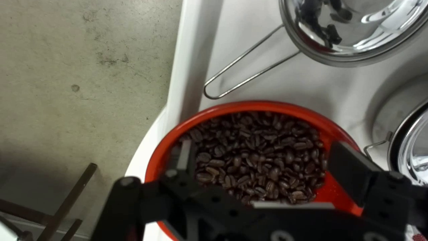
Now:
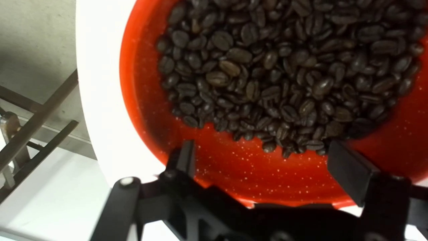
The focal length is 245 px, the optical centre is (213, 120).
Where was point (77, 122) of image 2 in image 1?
[81, 220]
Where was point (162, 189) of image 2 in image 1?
on the gripper
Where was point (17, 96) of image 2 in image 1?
[30, 212]
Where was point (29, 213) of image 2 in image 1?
out of view
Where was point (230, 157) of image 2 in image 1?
out of view
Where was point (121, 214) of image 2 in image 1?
on the gripper
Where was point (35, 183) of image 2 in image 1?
out of view
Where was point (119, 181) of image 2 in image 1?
on the gripper
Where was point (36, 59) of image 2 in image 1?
[44, 168]
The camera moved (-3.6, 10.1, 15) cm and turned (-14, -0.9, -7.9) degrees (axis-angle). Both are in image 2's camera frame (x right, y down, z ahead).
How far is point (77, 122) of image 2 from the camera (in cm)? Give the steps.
Match in image 1: (81, 220)
Lens distortion: small
With the camera's turn undone = (81, 220) rotated by (14, 0.9, 7.9) degrees = (85, 138)
Disparity in y = 138 − 122 = 16 px
Pixels from centre = 138 − 120 = 18 px
Depth = (focal length × move down − pixels from centre × move ahead) / disparity = (245 × 10.1 − 18 × 15) / 16 = (2474.5 − 270) / 16 = 2204.5 / 16 = 137.8 cm
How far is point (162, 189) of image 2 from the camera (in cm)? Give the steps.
Match in image 1: it moves with the camera, so can't triangulate
Depth by eye ≈ 11.2 cm
